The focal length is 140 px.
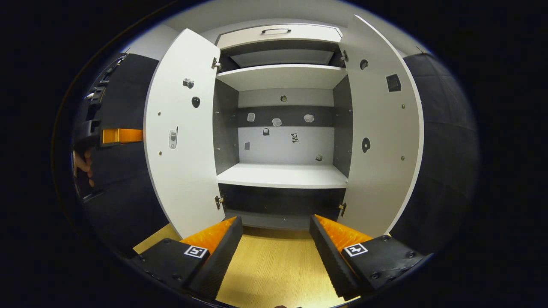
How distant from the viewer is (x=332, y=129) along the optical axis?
0.65 m

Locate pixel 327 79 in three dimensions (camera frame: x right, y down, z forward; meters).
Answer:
(0.230, -0.385, 0.477)

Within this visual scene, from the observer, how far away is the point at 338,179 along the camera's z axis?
465 millimetres

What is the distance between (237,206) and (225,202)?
0.07m

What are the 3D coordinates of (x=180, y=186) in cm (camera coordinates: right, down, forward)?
(-25.6, 8.9, 30.0)

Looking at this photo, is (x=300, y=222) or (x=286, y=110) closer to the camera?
(x=300, y=222)

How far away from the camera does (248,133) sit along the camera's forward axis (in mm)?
710

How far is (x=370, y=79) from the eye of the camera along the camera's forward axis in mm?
216

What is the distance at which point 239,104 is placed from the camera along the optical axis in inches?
26.80

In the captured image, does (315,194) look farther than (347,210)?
Yes

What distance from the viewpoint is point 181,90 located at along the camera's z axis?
270 mm

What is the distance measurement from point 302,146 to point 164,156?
1.965 ft

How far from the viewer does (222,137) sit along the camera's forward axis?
21.77 inches

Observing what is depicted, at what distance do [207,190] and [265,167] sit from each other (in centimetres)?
29.4

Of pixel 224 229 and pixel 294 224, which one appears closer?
pixel 224 229

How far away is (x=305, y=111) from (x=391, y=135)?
1.670 ft

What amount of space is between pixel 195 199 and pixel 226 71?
61.8cm

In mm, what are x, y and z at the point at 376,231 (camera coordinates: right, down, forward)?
(228, 189, 197)

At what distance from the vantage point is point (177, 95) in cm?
25.8

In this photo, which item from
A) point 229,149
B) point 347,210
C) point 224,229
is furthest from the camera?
point 229,149

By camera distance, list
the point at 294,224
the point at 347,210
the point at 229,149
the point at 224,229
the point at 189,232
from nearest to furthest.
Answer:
the point at 224,229, the point at 189,232, the point at 347,210, the point at 294,224, the point at 229,149

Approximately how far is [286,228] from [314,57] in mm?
906

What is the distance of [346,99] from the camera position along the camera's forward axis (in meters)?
0.44
